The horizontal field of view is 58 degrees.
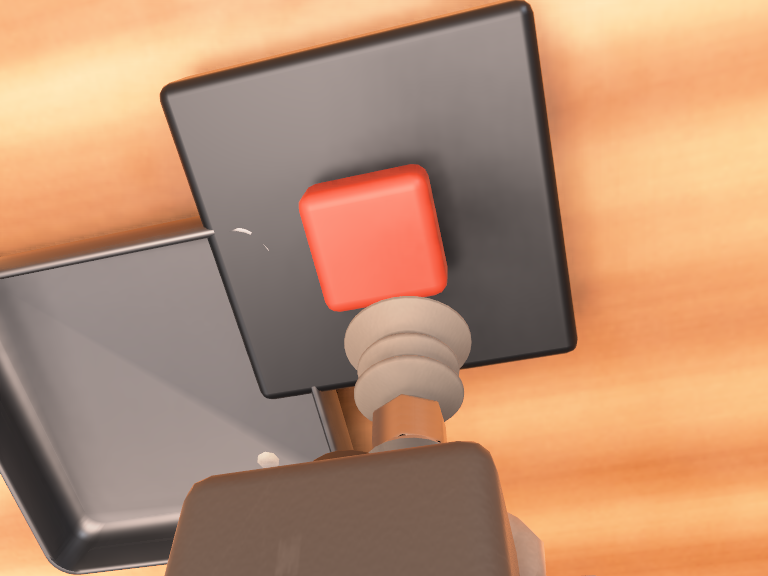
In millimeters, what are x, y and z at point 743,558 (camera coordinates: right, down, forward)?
(133, 100, 254)

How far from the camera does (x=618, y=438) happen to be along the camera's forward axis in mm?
238

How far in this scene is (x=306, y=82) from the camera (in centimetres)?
17.6

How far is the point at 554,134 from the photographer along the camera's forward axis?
198mm

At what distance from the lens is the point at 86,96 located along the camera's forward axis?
0.205 m

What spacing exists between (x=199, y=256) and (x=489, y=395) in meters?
0.107

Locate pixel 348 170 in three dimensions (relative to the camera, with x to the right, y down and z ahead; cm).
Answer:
(-1.0, -3.2, 18.5)

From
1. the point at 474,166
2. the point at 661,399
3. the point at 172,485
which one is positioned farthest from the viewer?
the point at 172,485

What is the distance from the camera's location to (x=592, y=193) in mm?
204

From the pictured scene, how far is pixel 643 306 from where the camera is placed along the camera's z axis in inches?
8.56

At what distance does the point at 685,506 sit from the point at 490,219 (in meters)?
0.139

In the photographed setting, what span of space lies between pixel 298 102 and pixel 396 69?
0.027 meters

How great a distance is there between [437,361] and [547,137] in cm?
8.5

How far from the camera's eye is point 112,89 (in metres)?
0.203

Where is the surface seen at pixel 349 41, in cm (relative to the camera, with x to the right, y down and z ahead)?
(-0.9, -6.2, 17.4)

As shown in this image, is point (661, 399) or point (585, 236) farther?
point (661, 399)

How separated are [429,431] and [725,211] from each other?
138mm

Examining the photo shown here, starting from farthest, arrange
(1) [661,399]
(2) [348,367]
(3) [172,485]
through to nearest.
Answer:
(3) [172,485] > (1) [661,399] > (2) [348,367]

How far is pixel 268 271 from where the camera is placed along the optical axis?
0.199 meters

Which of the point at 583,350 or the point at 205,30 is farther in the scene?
the point at 583,350

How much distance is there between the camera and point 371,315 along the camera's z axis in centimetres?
12.8

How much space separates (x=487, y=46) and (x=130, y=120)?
10.9 cm

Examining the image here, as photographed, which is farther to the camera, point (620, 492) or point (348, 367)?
point (620, 492)
